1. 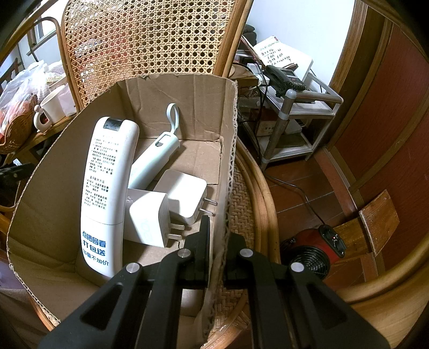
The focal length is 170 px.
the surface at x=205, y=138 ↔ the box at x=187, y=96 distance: 70 millimetres
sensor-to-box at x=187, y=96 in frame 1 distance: 185 millimetres
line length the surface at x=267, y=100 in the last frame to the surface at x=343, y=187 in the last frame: 691 millimetres
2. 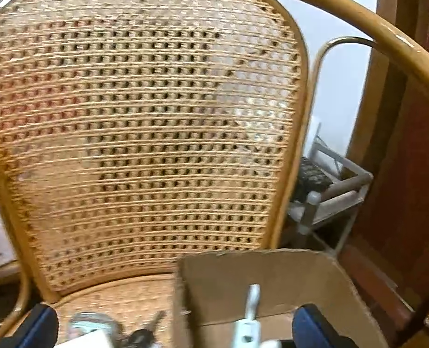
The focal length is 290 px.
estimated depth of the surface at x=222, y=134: 320 millimetres
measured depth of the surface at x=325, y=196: 635 millimetres
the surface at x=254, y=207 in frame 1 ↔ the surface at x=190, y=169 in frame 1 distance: 92 millimetres
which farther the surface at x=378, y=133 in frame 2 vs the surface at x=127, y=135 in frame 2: The surface at x=378, y=133 in frame 2
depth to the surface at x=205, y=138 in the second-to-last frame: 236 millimetres
